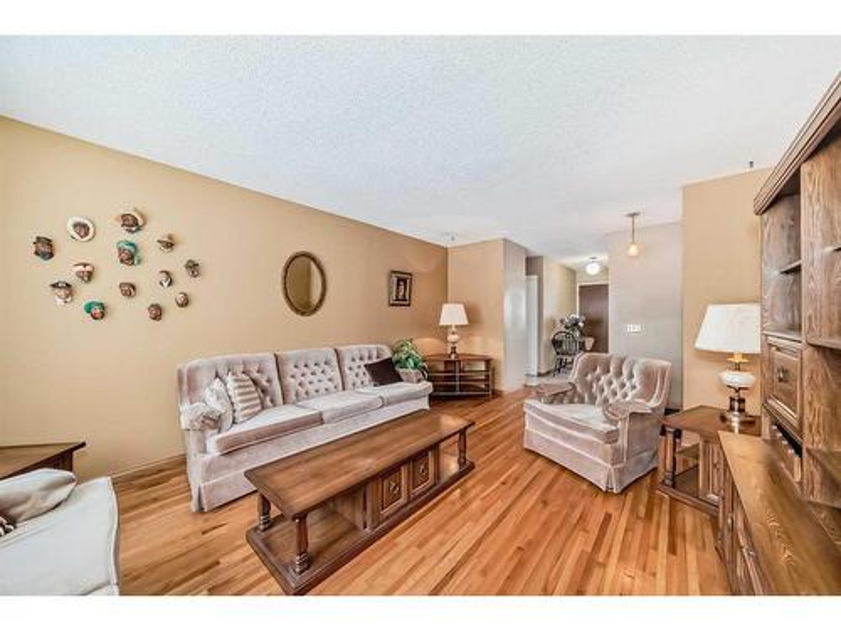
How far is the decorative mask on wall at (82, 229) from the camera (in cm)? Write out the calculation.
Opposite edges: (66, 229), (95, 229)
True size: about 20.5 cm
Size in pixels = 95 - 66 = 29 px
Focal length: about 300 px
Distance = focal length * true size / size in pixels = 300 * 20.5 / 29 = 212.1 cm
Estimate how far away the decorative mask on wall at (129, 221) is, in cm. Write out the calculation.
Opposite edges: (117, 220), (145, 220)
True size: about 22.0 cm
Size in pixels = 145 - 117 = 28 px
Distance = focal length * true size / size in pixels = 300 * 22.0 / 28 = 235.7 cm
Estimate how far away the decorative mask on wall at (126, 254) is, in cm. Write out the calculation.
Opposite edges: (128, 239), (128, 266)
True size: about 20.1 cm
Size in pixels = 266 - 239 = 27 px
Distance = focal length * true size / size in pixels = 300 * 20.1 / 27 = 223.3 cm
